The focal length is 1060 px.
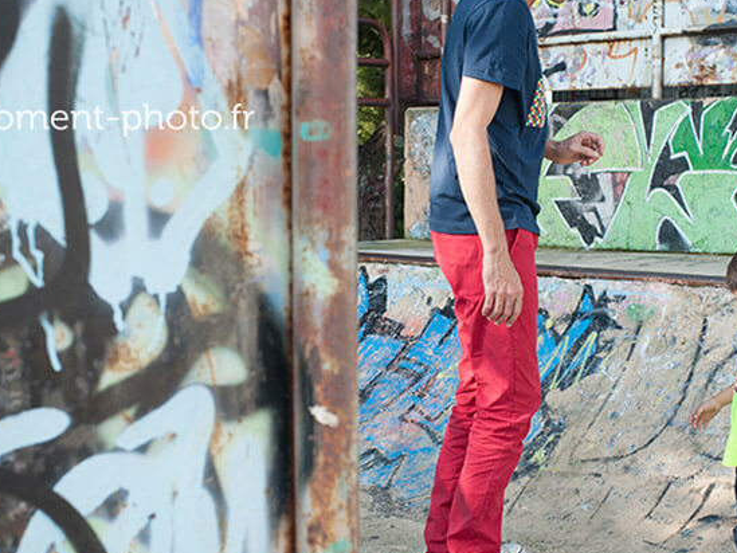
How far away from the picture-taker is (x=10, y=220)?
1.81 m

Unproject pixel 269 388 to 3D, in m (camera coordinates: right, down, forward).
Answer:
(-0.19, 0.22, 2.06)

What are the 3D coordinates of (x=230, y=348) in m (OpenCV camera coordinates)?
(-0.26, 0.14, 2.02)

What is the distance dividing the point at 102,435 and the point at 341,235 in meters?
0.58

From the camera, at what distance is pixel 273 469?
2.07 meters

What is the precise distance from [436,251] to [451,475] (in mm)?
749

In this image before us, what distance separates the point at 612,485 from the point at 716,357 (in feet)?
2.86

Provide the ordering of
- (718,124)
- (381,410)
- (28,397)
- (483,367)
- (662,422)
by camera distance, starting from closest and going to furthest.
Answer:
(28,397), (483,367), (662,422), (381,410), (718,124)

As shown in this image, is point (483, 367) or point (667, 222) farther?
point (667, 222)

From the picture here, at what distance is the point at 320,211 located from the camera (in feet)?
6.71

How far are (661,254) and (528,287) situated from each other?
513 cm

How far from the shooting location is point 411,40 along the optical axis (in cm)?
1058

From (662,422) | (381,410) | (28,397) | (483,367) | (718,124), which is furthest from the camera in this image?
(718,124)

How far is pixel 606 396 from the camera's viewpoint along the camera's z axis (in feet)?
16.6

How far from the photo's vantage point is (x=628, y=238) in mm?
8465

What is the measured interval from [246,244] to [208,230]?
0.08 meters

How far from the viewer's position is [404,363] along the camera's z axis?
20.0 feet

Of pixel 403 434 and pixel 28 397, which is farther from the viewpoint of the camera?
pixel 403 434

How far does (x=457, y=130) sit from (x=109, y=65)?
4.51 ft

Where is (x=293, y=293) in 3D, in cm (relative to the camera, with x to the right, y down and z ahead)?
(-15, 3, 206)

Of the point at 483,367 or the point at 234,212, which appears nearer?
the point at 234,212

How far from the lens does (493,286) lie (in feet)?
9.94

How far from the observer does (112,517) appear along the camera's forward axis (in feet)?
6.31
